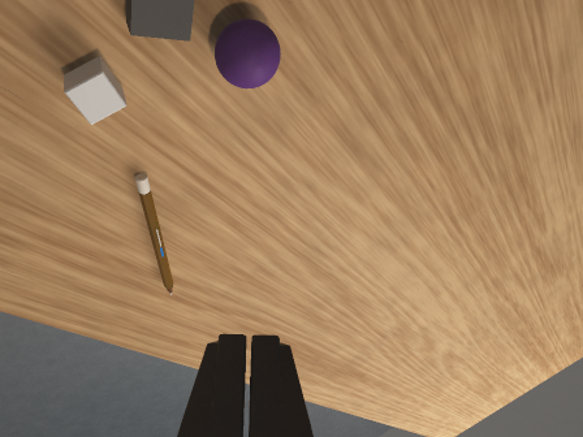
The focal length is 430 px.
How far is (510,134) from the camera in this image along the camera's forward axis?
0.474 m

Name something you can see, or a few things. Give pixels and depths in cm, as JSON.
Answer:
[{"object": "cube", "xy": [94, 90], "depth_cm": 24.6}, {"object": "pencil", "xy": [154, 229], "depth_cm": 35.5}, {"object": "block", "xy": [159, 1], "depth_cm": 23.2}, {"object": "ball", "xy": [247, 53], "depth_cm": 25.5}]

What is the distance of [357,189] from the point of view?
43.6 centimetres

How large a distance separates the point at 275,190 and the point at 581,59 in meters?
0.329

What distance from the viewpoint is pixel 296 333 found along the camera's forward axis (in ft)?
1.894

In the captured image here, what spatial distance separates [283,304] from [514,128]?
0.322 metres

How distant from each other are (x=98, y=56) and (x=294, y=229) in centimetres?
24.6

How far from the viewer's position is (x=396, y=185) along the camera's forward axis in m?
0.455

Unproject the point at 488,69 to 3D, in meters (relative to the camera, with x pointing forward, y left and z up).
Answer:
(0.399, -0.178, 0.135)

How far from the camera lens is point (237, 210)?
0.390 metres

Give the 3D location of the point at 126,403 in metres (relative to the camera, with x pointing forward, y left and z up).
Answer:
(2.256, 0.883, -0.993)

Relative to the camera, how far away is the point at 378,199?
0.459 m

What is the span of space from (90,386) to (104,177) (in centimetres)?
209.3

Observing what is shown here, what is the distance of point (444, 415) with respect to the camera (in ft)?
3.719

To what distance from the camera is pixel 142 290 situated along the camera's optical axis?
0.410 metres
